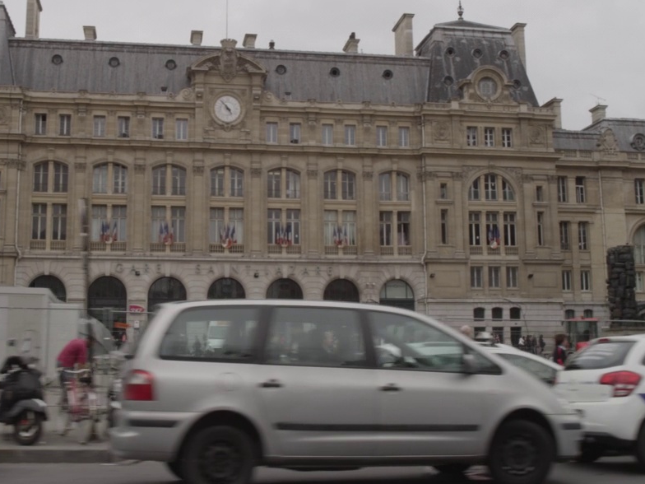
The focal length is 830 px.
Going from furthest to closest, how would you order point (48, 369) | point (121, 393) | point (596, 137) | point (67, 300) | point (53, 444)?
point (596, 137) > point (67, 300) > point (48, 369) > point (53, 444) > point (121, 393)

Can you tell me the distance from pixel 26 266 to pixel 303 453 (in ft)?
146

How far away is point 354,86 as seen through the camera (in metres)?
57.1

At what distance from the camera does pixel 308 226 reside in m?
53.1

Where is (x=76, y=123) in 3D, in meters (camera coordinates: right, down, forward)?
(-15.31, -7.38, 51.07)

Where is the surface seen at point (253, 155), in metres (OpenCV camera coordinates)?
(-4.37, -5.47, 52.88)

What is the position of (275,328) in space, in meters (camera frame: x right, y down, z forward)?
(-0.47, 0.86, 8.25)

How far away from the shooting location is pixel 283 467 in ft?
27.0

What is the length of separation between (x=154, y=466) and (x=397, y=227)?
145 feet

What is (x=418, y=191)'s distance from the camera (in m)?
54.8

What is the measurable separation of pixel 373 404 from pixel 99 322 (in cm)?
1224

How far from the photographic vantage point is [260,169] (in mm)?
52823

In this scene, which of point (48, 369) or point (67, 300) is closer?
point (48, 369)

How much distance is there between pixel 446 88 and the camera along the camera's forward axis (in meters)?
57.5

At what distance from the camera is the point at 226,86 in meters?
52.8

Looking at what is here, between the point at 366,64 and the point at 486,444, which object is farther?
the point at 366,64

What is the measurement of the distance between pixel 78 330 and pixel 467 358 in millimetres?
10699

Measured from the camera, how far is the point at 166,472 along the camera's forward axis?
33.6 ft

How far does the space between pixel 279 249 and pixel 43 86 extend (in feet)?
60.7

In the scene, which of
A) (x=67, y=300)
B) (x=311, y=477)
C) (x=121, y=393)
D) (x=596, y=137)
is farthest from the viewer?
(x=596, y=137)

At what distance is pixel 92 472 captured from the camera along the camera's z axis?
10130mm

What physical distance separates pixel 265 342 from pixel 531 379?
2.89 metres

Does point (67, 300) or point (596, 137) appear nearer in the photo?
point (67, 300)
